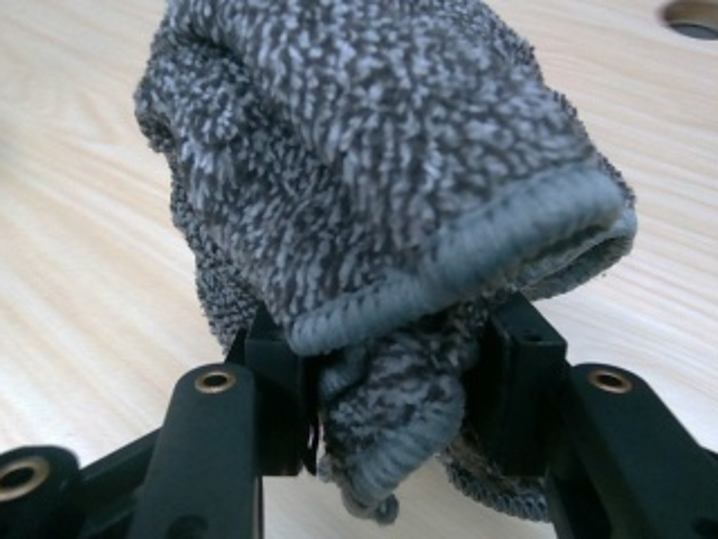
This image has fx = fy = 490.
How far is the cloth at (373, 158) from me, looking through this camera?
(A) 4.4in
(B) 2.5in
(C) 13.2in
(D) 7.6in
(B) 2.5in
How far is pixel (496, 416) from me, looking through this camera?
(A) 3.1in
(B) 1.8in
(A) 3.1in
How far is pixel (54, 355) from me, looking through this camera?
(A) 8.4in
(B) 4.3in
(A) 8.4in
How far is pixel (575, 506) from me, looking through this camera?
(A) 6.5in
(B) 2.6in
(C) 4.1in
(B) 2.6in
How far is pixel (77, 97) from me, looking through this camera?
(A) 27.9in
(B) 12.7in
(B) 12.7in
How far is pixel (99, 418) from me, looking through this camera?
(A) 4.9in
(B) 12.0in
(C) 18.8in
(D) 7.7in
(D) 7.7in
